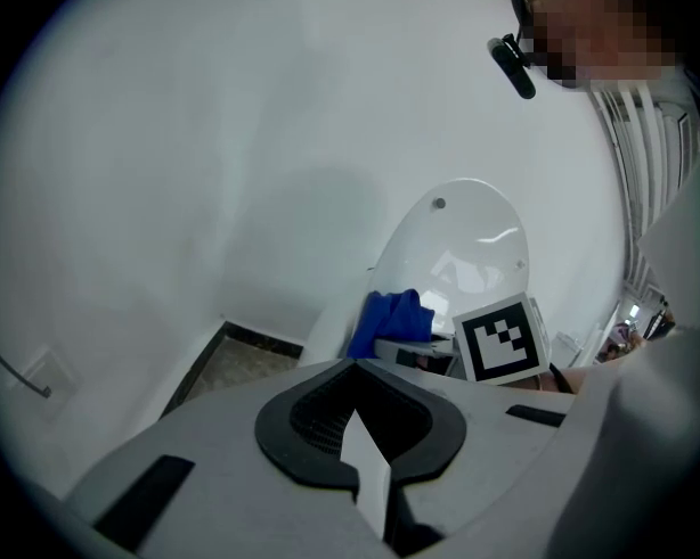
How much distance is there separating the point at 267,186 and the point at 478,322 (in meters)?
0.566

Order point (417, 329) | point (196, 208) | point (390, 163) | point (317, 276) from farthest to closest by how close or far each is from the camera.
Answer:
point (317, 276)
point (390, 163)
point (196, 208)
point (417, 329)

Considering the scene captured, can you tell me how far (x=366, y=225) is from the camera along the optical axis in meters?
0.511

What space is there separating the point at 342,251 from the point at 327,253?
0.156 feet

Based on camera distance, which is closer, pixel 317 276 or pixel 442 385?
pixel 442 385

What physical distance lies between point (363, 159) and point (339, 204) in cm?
14.7

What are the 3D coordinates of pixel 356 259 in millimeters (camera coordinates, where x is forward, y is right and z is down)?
(551, 20, -66)

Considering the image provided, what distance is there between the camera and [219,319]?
0.610m

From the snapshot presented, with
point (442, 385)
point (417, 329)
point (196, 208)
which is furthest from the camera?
point (196, 208)

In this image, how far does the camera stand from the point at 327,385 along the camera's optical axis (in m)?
0.076

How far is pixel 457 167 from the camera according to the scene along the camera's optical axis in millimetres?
443

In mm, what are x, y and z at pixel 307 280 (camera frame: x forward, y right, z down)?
(571, -144, 4)

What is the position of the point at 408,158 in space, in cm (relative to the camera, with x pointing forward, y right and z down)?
(43.1, 17.4, -35.9)

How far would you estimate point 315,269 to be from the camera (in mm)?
557

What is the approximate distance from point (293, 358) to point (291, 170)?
0.734m

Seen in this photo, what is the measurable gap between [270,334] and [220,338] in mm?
228

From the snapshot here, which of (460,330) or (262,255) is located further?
(262,255)

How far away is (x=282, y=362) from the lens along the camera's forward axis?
0.683 metres

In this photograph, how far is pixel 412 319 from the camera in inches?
8.18

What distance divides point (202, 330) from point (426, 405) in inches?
28.91

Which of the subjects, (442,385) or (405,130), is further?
(405,130)

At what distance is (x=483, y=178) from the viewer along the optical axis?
456 millimetres

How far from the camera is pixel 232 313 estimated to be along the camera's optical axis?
612 millimetres
